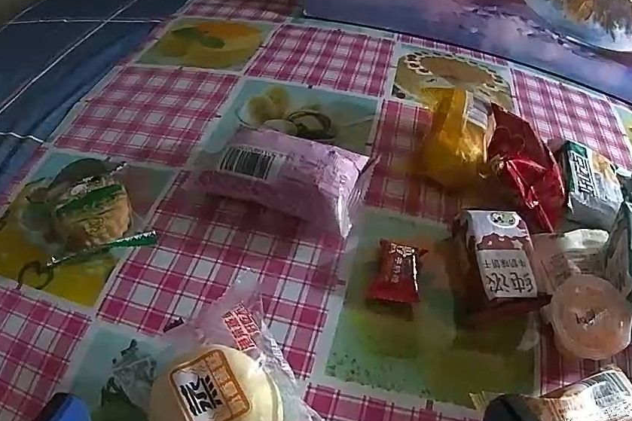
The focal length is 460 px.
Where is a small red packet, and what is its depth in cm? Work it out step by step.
Location: (397, 282)
Edges: (392, 301), (400, 243)
Size in the image = √((400 - 392)² + (301 - 243)²) = 59 px
Actual size ≈ 3.3 cm
Distance = focal length × actual size / size in the image = 460 × 3.3 / 59 = 25.7 cm
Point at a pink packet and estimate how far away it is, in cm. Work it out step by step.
Location: (300, 178)
Edges: (219, 152), (361, 199)
Size in the image = √((361 - 219)² + (199 - 152)²) = 150 px
Actual size ≈ 9.1 cm
Distance = focal length × actual size / size in the image = 460 × 9.1 / 150 = 27.9 cm
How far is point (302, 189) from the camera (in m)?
0.26
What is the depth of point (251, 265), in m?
0.27
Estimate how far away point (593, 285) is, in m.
0.21
